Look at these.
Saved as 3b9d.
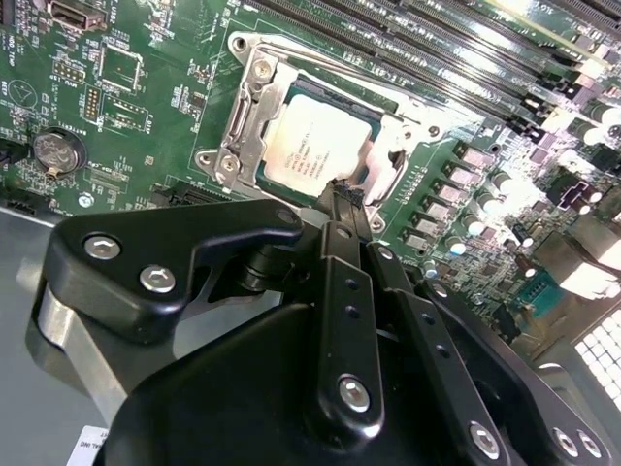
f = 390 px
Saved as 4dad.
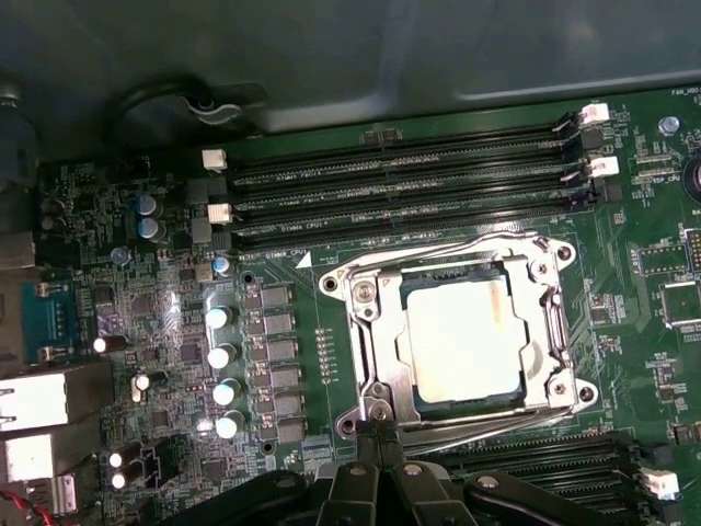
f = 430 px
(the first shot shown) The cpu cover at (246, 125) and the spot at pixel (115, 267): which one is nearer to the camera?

spot at pixel (115, 267)

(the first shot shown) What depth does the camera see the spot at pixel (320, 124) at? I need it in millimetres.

168

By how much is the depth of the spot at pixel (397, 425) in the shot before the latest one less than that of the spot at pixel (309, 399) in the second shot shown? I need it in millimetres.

99

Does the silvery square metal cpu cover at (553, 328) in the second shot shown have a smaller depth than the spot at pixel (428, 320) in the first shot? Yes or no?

no

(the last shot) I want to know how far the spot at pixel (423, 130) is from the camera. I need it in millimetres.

175

